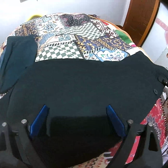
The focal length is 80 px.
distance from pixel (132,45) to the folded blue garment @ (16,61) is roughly 22 inches
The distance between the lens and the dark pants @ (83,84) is 6 inches.
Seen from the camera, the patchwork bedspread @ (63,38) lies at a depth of 11 inches.
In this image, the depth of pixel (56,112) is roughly 5 inches.
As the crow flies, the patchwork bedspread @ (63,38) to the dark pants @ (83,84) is 9 inches.
